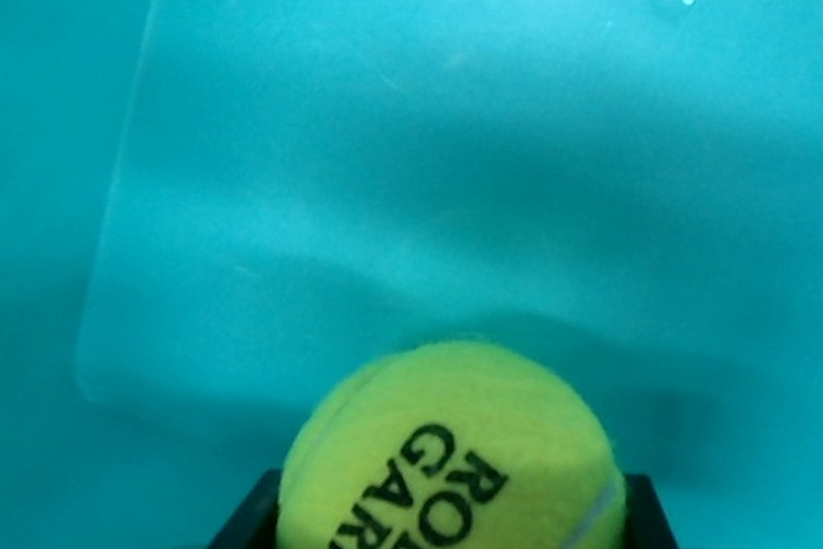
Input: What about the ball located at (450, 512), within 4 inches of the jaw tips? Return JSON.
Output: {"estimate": true}
